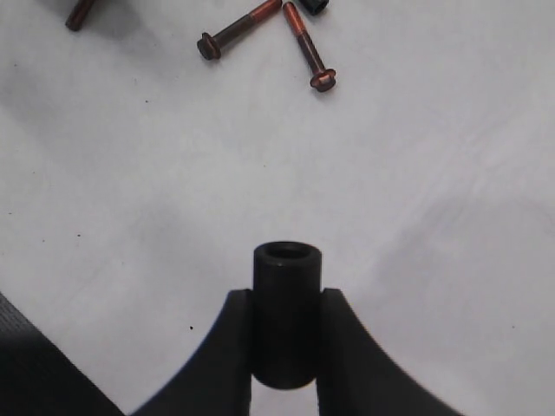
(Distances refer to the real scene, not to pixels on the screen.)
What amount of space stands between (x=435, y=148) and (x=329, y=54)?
108mm

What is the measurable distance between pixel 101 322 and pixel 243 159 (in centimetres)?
14.8

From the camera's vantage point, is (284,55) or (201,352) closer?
(201,352)

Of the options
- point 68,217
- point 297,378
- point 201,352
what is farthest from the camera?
point 68,217

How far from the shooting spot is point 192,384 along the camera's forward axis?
74 millimetres

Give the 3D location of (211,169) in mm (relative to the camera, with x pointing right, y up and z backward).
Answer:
(-52, 15, -311)

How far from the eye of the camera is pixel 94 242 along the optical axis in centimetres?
29.8

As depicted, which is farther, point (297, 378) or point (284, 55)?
point (284, 55)

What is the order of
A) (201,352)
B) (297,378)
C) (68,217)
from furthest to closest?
1. (68,217)
2. (297,378)
3. (201,352)

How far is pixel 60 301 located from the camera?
0.29m

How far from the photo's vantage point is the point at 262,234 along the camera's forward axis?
0.31m

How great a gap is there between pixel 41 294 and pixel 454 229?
295mm

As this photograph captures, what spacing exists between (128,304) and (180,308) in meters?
0.04

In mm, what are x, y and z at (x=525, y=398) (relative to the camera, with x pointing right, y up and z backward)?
(174, -148, -305)

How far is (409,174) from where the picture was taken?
321 millimetres

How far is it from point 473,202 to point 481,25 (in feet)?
0.47

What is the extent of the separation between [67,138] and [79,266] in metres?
0.09

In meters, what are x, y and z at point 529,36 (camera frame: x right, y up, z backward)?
(0.197, 0.122, -0.343)

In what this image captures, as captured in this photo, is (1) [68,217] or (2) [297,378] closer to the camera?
(2) [297,378]

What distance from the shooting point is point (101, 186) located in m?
0.30

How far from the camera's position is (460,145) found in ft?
1.07

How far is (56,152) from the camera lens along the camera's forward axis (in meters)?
0.30

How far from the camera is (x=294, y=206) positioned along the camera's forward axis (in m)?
0.31
